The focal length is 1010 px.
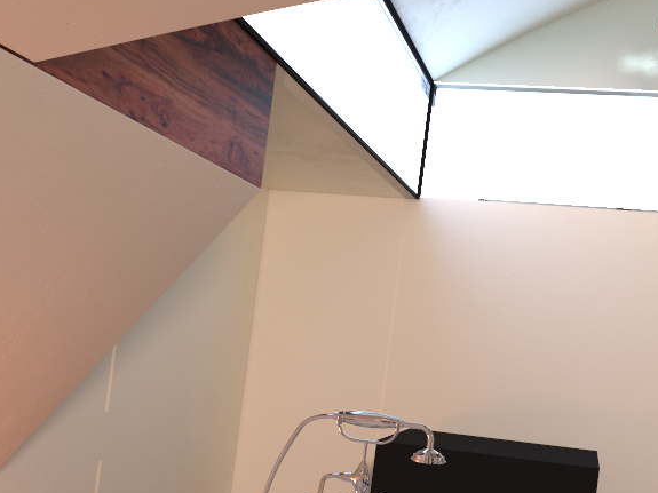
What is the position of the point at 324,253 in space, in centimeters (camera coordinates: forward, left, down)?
(531, 2, 4)

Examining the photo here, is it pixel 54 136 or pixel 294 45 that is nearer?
pixel 54 136

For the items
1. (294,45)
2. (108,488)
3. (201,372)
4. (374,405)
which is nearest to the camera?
(294,45)

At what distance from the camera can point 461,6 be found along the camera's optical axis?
4.55m

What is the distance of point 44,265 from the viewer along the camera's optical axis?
223 cm

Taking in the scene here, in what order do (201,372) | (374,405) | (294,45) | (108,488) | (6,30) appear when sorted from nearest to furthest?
(6,30) → (294,45) → (108,488) → (201,372) → (374,405)

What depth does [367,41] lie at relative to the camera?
4071mm

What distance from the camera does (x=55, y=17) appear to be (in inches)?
63.0

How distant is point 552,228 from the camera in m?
5.04

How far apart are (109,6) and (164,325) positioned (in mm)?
2733

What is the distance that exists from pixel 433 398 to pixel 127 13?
368 cm

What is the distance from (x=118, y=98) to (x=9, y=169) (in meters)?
0.26

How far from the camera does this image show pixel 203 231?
2762mm

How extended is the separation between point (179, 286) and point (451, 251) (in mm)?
1493

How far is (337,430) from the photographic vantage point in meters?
5.18

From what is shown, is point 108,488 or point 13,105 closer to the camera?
point 13,105

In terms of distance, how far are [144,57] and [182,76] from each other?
19 cm

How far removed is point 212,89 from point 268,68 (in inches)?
16.2

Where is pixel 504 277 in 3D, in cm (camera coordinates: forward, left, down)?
(506, -88, 16)

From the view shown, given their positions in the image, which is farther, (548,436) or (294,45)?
(548,436)

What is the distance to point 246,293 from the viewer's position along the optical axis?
5.22m

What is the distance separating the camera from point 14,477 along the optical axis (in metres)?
3.22

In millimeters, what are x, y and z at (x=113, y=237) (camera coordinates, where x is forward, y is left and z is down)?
(2382, 501, -20)
